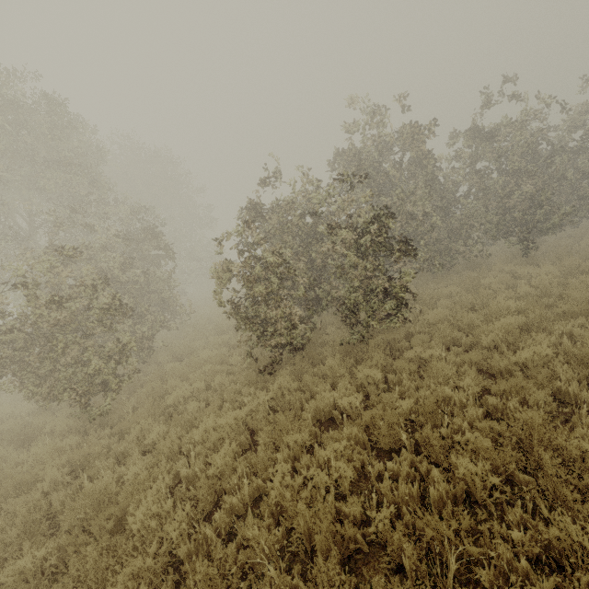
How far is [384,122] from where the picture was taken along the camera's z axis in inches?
384

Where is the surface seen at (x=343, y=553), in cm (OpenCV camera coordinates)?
(56, 293, 333)

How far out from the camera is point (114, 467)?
5.89 metres

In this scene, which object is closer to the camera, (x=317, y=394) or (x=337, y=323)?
(x=317, y=394)

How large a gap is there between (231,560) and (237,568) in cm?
14

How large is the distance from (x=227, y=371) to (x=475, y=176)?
40.4 ft

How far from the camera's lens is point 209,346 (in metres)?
11.3

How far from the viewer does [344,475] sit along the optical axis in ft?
13.3

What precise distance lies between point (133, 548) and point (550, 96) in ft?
57.3

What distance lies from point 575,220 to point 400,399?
45.8 feet

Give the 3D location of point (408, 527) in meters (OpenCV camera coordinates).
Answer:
(1.30, 2.68, 3.38)

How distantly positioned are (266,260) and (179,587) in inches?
223

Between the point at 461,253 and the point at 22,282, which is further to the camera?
the point at 461,253

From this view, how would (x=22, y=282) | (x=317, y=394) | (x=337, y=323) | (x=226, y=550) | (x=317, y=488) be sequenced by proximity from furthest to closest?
(x=337, y=323) > (x=22, y=282) > (x=317, y=394) > (x=317, y=488) > (x=226, y=550)

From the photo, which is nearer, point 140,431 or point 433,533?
point 433,533

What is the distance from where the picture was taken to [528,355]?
5.20m

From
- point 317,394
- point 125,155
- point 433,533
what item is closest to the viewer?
point 433,533

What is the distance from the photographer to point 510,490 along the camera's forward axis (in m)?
3.60

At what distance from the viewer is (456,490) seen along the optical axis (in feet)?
11.4

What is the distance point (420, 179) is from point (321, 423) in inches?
409

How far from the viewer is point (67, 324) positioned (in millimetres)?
6945

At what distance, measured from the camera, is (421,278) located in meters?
12.9

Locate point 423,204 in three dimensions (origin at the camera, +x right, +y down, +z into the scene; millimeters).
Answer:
(4720, -3275, 10750)
